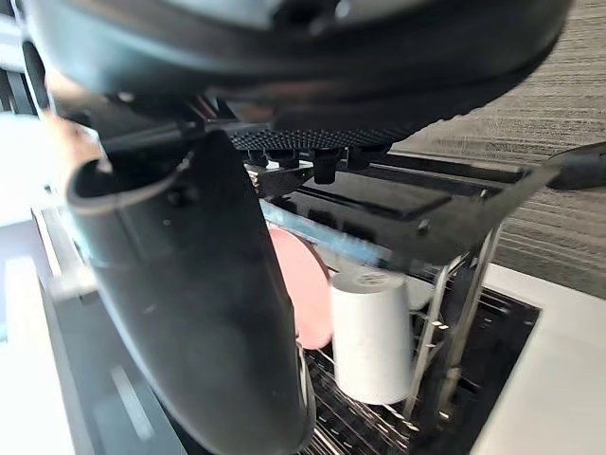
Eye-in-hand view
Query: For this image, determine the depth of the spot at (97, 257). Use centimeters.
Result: 4.7
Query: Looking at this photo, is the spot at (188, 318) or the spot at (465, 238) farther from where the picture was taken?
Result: spot at (465, 238)
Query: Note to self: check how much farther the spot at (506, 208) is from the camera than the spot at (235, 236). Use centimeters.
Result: 6.9
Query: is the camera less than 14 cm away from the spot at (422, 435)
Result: No.
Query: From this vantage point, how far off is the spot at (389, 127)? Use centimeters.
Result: 6.3
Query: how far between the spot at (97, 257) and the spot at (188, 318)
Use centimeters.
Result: 1.8
